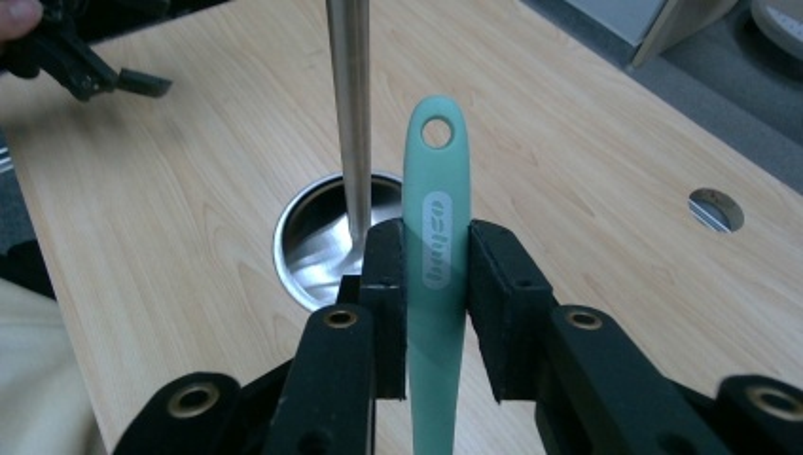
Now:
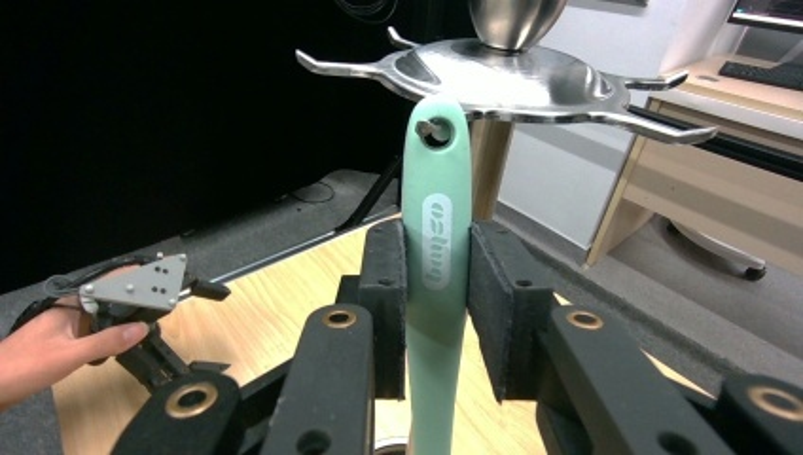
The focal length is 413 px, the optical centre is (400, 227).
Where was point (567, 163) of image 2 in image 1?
out of view
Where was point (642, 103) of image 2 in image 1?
out of view
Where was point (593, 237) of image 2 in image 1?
[646, 31]
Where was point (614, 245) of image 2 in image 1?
[671, 44]
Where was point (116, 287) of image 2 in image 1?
out of view
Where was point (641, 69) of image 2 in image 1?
out of view
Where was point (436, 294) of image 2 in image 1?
moved
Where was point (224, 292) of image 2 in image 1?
[161, 3]
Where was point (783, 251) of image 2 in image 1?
out of view
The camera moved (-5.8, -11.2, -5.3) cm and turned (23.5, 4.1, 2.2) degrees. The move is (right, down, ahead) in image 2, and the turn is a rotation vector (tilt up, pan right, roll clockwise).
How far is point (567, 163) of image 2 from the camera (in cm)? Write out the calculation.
In image 1: out of view, so can't triangulate
Depth by eye ≈ 150.7 cm
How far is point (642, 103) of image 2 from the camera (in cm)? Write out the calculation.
In image 1: out of view, so can't triangulate
Depth by eye ≈ 124.2 cm
